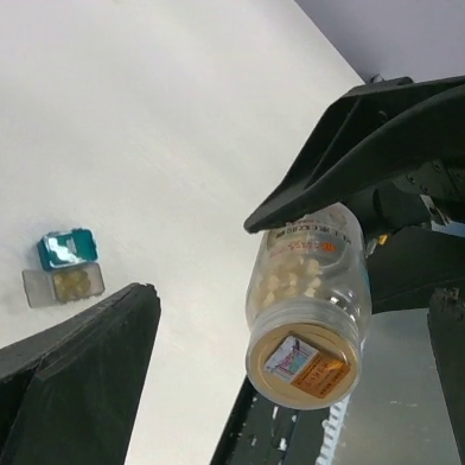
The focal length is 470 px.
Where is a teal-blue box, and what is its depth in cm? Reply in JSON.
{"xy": [59, 249], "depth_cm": 36.9}
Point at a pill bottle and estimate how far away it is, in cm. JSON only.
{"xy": [307, 297], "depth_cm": 16.1}
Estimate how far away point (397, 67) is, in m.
0.792
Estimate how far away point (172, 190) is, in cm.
47.8
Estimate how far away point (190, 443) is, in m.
0.421
